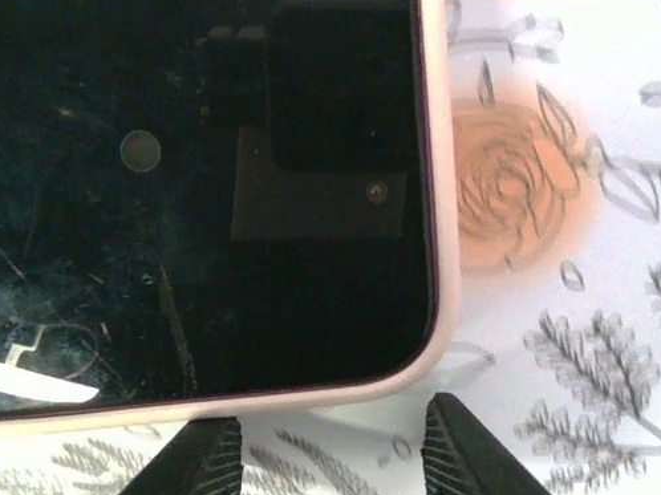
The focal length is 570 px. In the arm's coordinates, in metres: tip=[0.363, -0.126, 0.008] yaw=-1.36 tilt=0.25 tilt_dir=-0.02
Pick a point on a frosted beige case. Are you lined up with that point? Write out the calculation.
Frosted beige case: at (16, 427)
Where the gripper would land: (337, 426)
Error right in the picture: about -0.053 m
Error up in the picture: about 0.003 m
Picture right, in the arm's axes = (cos(yaw), sin(yaw)) = (cos(-1.36), sin(-1.36)) = (0.209, -0.978)
Picture up, in the arm's axes = (-sin(yaw), cos(yaw)) = (0.978, 0.209)
Move = error right * picture right + error up * picture up = -0.053 * (0.209, -0.978) + 0.003 * (0.978, 0.209) = (-0.008, 0.052) m
Target = tip + move = (0.363, -0.126) + (-0.008, 0.052) = (0.355, -0.074) m
Distance to move = sqrt((-0.008)^2 + 0.052^2) = 0.053 m
Lined up (within 0.02 m)? 0.053 >= 0.02, so no
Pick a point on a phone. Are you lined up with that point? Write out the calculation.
Phone: at (110, 195)
Where the gripper would land: (337, 426)
Error right in the picture: about -0.033 m
Error up in the picture: about 0.041 m
Picture right, in the arm's axes = (cos(yaw), sin(yaw)) = (cos(-1.36), sin(-1.36)) = (0.209, -0.978)
Picture up, in the arm's axes = (-sin(yaw), cos(yaw)) = (0.978, 0.209)
Move = error right * picture right + error up * picture up = -0.033 * (0.209, -0.978) + 0.041 * (0.978, 0.209) = (0.033, 0.041) m
Target = tip + move = (0.363, -0.126) + (0.033, 0.041) = (0.396, -0.085) m
Distance to move = sqrt(0.033^2 + 0.041^2) = 0.053 m
Lined up (within 0.02 m)? 0.053 >= 0.02, so no
